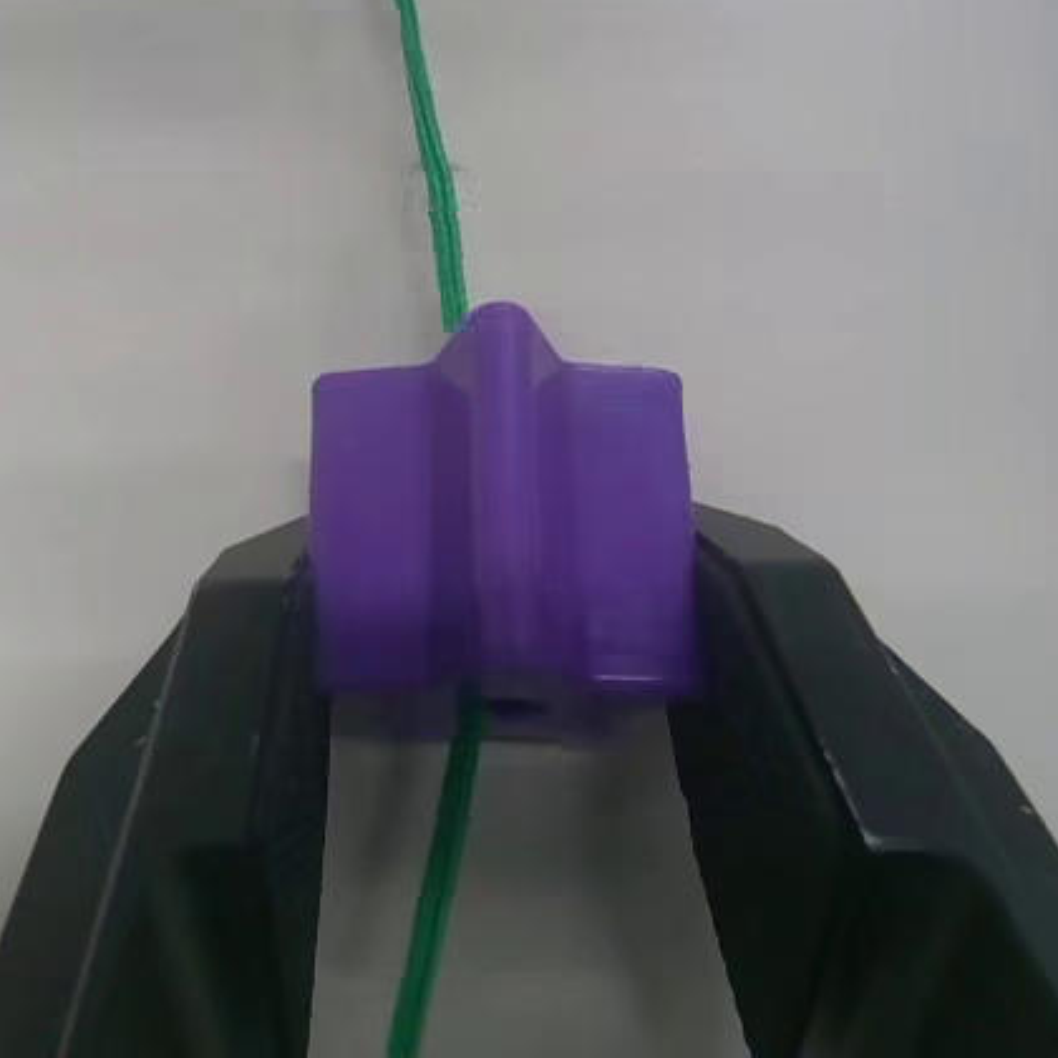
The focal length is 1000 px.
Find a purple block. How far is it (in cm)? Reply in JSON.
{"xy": [505, 535], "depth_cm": 7.4}
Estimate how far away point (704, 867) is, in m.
0.077
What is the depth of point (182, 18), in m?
0.134
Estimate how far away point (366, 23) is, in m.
0.131
